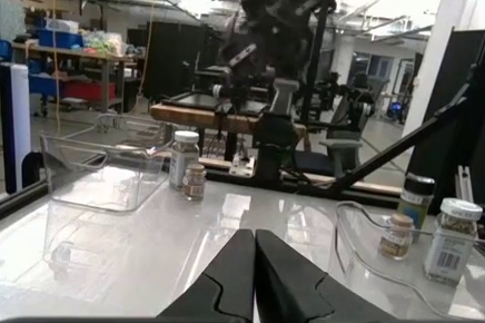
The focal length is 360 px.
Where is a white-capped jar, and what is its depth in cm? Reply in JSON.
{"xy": [455, 233], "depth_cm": 46.2}
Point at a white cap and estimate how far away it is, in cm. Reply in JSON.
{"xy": [459, 208], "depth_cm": 45.8}
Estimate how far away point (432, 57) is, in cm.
359.3
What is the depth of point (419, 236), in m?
0.615
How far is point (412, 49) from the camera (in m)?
3.692
